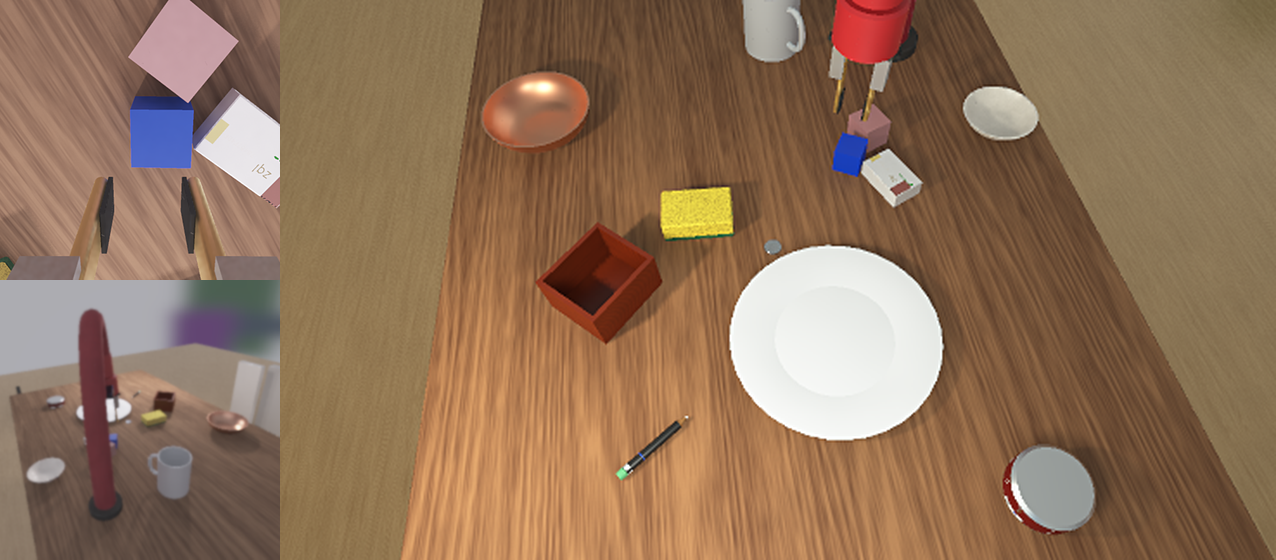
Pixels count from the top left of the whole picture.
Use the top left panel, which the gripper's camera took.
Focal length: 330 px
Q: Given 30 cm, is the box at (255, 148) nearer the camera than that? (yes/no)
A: yes
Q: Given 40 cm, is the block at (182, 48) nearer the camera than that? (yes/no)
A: yes
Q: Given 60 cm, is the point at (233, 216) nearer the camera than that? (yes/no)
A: yes
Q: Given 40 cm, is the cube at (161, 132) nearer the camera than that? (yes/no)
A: yes
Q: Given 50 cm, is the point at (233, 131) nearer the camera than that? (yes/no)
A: yes
